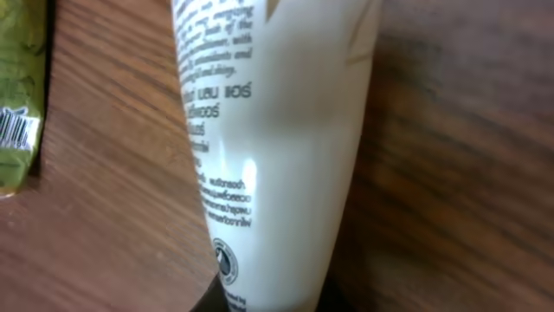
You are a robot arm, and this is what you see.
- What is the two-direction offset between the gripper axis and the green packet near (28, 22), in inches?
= 4.0 left, 2.9 up
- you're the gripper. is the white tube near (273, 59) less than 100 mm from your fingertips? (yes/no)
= yes
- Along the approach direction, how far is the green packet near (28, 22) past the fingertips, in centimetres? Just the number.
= 5.5
